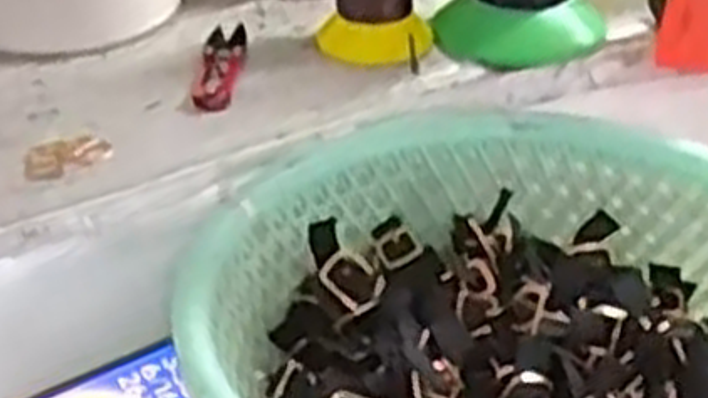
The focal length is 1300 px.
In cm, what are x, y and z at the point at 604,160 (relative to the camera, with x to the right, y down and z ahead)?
(11.9, -1.8, 61.6)

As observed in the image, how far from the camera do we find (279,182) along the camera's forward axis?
58.2 centimetres

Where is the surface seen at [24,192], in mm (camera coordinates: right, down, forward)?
(-147, -3, 580)

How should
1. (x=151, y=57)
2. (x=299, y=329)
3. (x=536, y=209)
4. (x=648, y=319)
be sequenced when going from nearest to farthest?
(x=648, y=319) < (x=299, y=329) < (x=536, y=209) < (x=151, y=57)

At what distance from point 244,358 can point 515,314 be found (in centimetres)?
11.5

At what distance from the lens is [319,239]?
58.8 centimetres

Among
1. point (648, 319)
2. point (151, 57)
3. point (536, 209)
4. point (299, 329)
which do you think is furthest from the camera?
point (151, 57)

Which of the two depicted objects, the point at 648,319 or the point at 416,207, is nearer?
the point at 648,319

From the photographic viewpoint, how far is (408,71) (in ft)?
2.176

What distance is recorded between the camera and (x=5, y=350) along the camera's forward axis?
0.575m

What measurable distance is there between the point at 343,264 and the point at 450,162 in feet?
0.322

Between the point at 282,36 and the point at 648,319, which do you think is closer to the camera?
the point at 648,319

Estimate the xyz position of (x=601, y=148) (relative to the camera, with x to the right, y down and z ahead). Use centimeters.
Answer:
(11.7, -2.4, 61.4)

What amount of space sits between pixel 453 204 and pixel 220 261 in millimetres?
140

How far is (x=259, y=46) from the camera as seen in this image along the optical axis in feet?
2.348

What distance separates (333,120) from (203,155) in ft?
0.215

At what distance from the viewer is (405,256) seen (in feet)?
1.948

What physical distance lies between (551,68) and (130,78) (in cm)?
22.1

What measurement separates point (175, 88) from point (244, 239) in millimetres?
145

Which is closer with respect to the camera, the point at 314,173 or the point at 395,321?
the point at 395,321

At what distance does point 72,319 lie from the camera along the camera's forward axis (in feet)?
1.898

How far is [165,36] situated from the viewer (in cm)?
73.7

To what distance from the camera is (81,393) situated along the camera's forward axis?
55.0cm
